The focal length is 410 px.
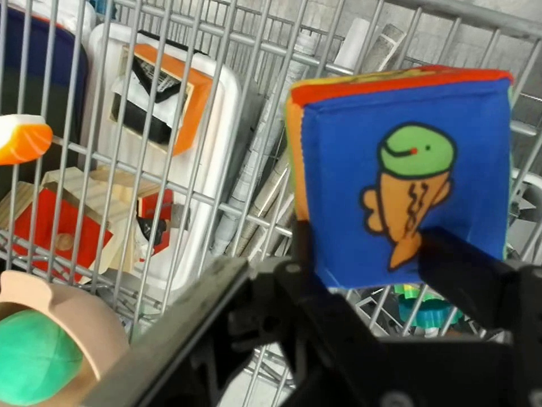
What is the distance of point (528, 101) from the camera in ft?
2.73

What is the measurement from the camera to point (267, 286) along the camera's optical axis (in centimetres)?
12.2

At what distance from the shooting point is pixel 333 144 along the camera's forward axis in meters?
0.14

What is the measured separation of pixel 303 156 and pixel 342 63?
69.2 cm

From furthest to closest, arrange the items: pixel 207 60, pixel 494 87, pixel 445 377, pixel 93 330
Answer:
pixel 207 60
pixel 93 330
pixel 494 87
pixel 445 377

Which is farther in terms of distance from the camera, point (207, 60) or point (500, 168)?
point (207, 60)

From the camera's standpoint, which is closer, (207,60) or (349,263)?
(349,263)

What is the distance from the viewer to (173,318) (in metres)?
0.10

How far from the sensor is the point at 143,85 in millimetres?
645

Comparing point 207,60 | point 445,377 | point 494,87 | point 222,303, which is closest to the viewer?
point 445,377

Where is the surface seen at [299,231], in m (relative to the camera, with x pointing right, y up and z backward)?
(0.011, -0.010, -0.152)

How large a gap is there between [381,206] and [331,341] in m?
0.08

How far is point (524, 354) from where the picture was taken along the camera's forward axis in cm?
7.6

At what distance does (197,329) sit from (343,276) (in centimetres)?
7.6

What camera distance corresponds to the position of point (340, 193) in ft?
0.49

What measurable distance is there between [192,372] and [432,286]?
10.1 centimetres

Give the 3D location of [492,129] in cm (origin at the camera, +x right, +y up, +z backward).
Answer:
(7.7, 2.6, -14.0)

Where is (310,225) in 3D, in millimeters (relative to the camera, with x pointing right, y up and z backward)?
(15, -8, -155)

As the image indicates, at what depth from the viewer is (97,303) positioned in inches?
11.74

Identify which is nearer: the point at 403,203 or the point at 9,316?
the point at 403,203

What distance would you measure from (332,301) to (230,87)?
0.61 meters

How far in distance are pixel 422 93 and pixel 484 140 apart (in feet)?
0.09

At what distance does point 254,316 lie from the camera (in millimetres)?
116
